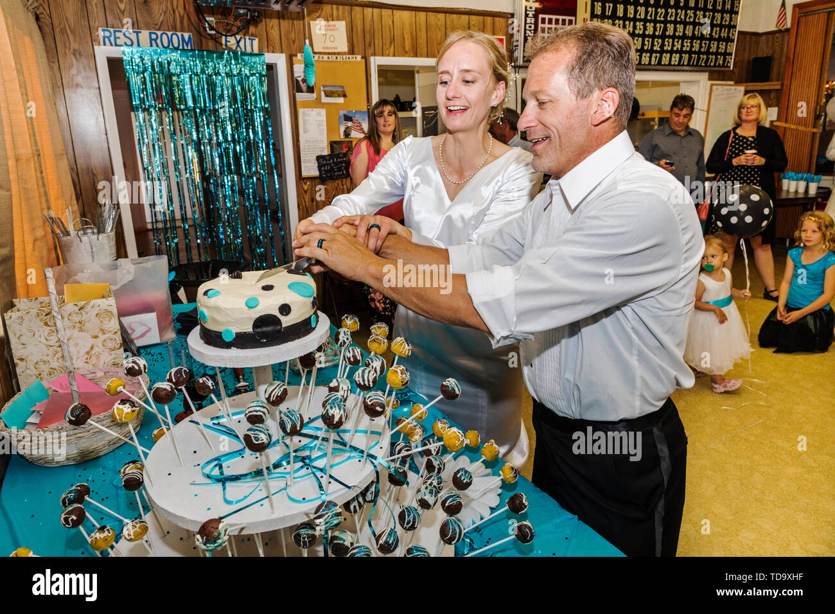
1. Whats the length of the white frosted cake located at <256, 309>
~20.3 cm
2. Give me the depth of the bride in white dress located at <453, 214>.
~178.6 cm
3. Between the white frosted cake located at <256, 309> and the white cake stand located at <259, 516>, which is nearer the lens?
The white cake stand
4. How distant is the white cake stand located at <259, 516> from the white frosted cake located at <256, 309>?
~36.3 cm
